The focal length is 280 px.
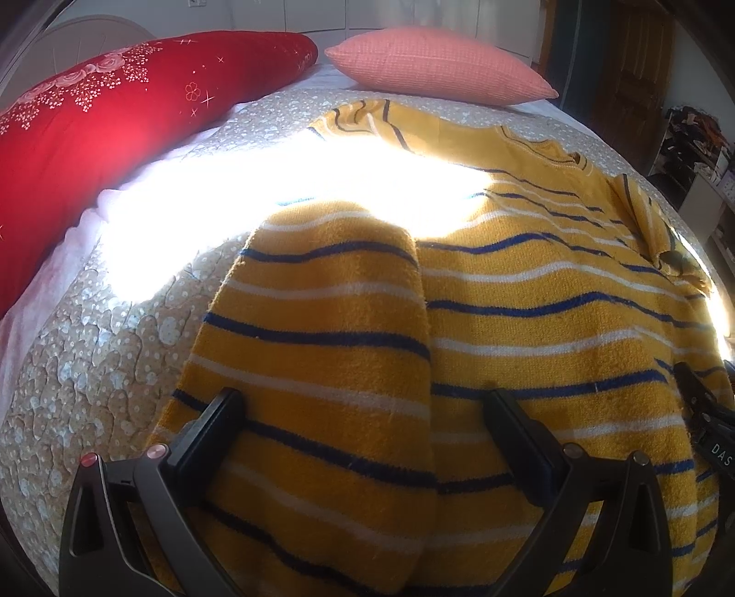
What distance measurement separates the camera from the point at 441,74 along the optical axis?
1.143 feet

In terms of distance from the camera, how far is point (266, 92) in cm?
45.9

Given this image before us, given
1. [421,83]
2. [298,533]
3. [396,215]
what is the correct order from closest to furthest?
[298,533] → [396,215] → [421,83]

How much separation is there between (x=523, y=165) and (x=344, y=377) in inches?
10.69

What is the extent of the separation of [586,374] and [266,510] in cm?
13.5

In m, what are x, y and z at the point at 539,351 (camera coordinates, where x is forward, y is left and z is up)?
(0.104, -0.075, -0.019)

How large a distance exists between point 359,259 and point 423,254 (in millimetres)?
45

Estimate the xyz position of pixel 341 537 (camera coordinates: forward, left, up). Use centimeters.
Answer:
(6.4, 0.7, -6.9)

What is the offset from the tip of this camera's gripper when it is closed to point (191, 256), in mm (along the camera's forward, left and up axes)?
(22, 109, 67)

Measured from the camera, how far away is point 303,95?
0.39 meters

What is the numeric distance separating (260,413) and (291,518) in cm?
4.0

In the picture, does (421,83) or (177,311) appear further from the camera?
(421,83)

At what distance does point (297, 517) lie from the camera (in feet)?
0.23

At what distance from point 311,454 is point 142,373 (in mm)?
96

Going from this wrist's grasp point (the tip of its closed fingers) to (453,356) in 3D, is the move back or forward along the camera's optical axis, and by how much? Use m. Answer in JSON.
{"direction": "back", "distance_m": 0.023}

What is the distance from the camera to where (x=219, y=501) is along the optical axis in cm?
7.2

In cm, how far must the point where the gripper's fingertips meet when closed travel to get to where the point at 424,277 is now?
5.7

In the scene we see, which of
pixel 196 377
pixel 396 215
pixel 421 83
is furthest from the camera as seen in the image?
pixel 421 83

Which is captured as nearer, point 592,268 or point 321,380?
point 321,380

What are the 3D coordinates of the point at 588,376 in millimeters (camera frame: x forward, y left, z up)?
(91, -96, -30)

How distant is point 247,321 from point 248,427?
4.6cm

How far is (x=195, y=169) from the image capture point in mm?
231

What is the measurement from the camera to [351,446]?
0.08 m

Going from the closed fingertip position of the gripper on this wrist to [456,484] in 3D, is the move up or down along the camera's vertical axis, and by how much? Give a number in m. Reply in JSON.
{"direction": "down", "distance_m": 0.026}

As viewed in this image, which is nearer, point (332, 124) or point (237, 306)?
point (237, 306)

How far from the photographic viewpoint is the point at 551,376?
0.10 meters

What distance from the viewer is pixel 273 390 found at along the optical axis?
0.10 meters
